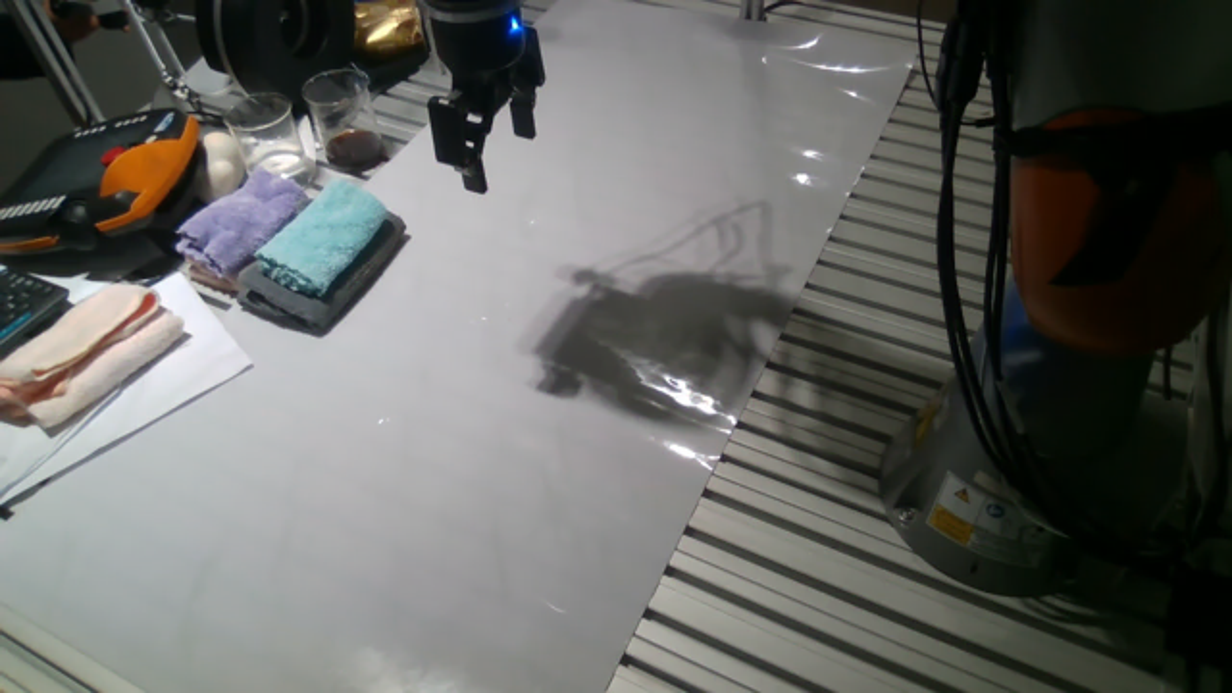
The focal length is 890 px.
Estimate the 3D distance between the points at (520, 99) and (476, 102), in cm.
9.1
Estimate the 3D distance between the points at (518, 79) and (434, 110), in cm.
9.7
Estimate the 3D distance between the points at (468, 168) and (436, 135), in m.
0.046
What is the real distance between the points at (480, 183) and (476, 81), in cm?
9.6
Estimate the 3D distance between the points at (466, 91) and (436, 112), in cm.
3.2
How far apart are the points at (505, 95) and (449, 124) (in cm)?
7.9
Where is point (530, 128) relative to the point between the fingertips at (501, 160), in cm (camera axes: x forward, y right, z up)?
1.2, 2.6, 3.4
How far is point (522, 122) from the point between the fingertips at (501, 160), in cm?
4.5
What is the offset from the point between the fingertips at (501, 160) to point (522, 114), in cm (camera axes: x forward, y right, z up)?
0.4, 2.0, 4.5
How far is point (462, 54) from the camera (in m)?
0.717
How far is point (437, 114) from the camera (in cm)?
73.2
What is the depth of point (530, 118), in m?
0.844
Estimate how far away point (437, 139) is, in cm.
74.9
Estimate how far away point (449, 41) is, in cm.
71.2
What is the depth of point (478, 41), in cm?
70.6
